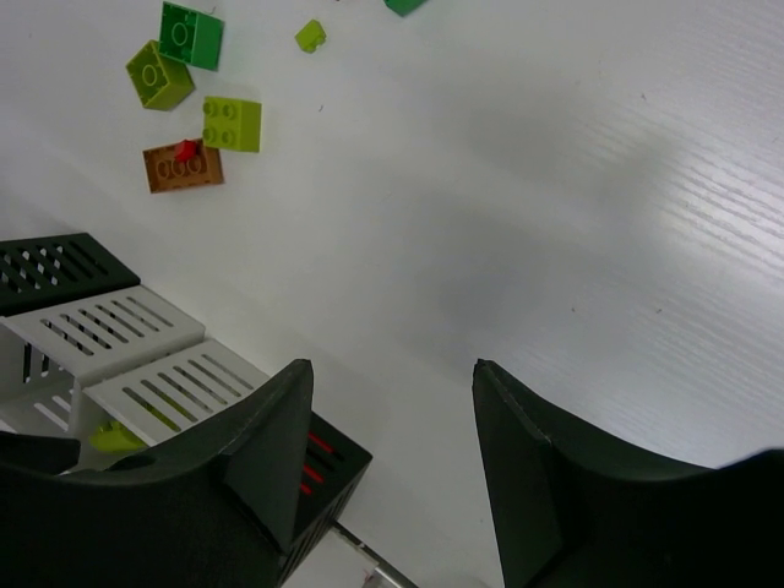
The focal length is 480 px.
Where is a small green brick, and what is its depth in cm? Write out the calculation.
Position in the image: (233, 121)
Opposite edges: (204, 121), (260, 126)
Size in pixels = sqrt((260 - 204)**2 + (126 - 121)**2) = 56 px
Physical size ~ 3.6 cm
Distance = focal length * physical size / size in pixels = 480 * 3.6 / 56 = 30.9 cm
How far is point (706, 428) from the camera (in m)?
0.242
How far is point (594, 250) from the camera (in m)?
0.246
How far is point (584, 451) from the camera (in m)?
0.078
